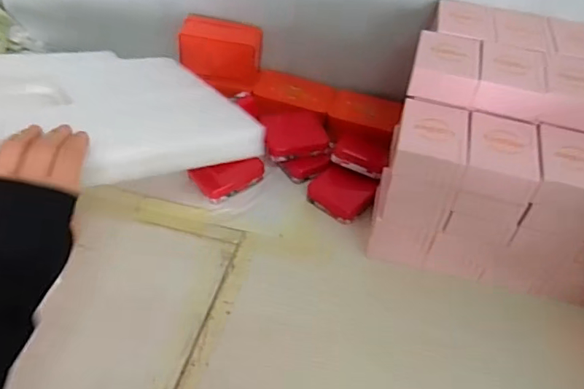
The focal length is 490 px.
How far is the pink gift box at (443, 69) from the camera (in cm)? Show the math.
Endpoints: (454, 35), (439, 102)
Physical span ≈ 7.5 cm
Span in the image = √((454 − 439)² + (102 − 35)²) = 69 px
Distance from the camera = focal length × physical span / span in the image = 490 × 7.5 / 69 = 53.3 cm
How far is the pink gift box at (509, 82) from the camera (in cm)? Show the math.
Endpoints: (517, 47), (507, 116)
Physical span ≈ 7.6 cm
Span in the image = √((517 − 507)² + (116 − 47)²) = 70 px
Distance from the camera = focal length × physical span / span in the image = 490 × 7.6 / 70 = 53.2 cm
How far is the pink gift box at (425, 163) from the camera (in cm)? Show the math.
Endpoints: (444, 105), (411, 225)
Physical span ≈ 13.2 cm
Span in the image = √((444 − 411)² + (225 − 105)²) = 124 px
Distance from the camera = focal length × physical span / span in the image = 490 × 13.2 / 124 = 52.2 cm
